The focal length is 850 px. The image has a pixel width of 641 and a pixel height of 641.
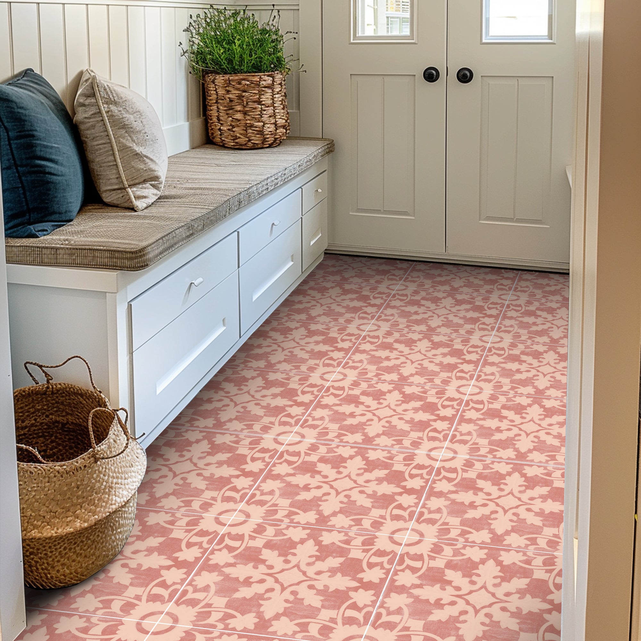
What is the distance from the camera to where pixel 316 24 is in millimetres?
3926

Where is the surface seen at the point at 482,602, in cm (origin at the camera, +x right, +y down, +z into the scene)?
(33, 57, 172)

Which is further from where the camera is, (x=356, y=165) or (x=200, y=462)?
(x=356, y=165)

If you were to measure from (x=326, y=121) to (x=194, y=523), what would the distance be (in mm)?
2497

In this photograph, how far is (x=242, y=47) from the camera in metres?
3.51

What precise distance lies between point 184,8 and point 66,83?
3.58ft

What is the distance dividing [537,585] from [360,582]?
1.21 feet

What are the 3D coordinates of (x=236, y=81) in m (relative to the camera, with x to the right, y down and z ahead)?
(-0.34, -0.98, 3.49)

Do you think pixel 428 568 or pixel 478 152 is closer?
pixel 428 568

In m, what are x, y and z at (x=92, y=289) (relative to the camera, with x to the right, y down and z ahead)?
(-0.52, -0.07, 1.95)

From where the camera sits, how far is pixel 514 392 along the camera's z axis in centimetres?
272

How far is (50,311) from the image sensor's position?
1.99m

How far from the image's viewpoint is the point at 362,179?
160 inches

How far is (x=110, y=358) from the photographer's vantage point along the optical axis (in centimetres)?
197

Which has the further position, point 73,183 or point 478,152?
point 478,152

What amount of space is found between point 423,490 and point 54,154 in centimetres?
128

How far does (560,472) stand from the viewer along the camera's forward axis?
2225 mm

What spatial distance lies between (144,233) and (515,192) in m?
2.21

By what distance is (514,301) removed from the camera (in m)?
3.59

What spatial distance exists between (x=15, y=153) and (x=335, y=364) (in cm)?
132

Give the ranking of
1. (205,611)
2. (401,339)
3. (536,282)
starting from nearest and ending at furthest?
(205,611) → (401,339) → (536,282)

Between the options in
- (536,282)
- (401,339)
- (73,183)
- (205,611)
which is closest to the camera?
(205,611)

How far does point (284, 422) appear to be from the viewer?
8.34 feet
